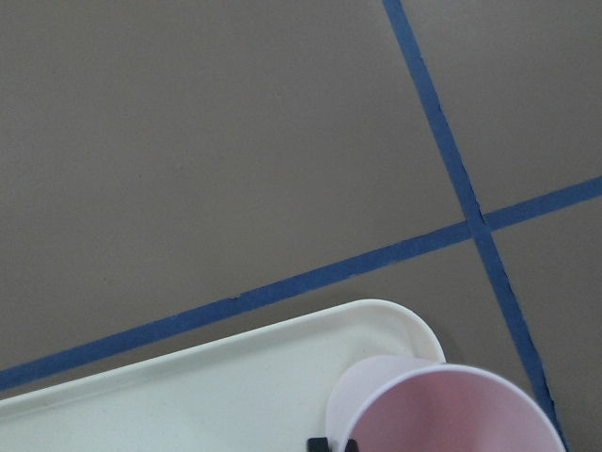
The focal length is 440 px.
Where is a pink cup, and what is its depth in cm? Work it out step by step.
Pixel: (494, 411)
Edges: (328, 403), (534, 403)
Size in the image = 534 - 328 = 206 px
True size ≈ 9.0 cm
Distance from the camera = focal length * true size / size in the image = 440 * 9.0 / 206 = 19.2 cm
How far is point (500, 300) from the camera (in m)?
0.226
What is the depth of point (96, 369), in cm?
22.2
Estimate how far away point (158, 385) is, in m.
0.218
